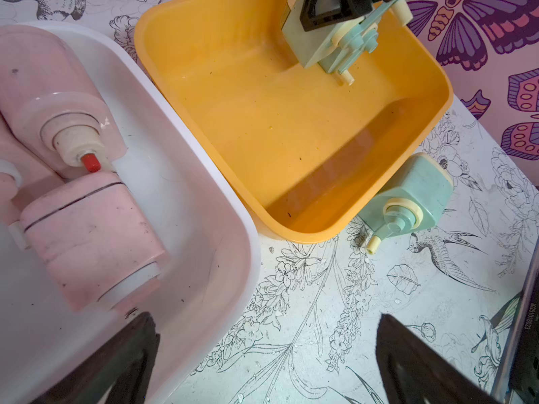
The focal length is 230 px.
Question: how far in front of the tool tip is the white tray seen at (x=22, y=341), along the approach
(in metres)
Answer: 0.038 metres ahead.

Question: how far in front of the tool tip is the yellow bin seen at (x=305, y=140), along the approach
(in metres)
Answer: 0.228 metres ahead.

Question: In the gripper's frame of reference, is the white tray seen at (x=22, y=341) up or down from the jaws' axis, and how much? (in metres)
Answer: It's 0.070 metres down.

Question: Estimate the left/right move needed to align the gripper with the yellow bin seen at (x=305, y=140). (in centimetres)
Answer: Maybe 5.0 centimetres to the right.

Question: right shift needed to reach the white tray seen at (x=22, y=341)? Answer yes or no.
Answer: no

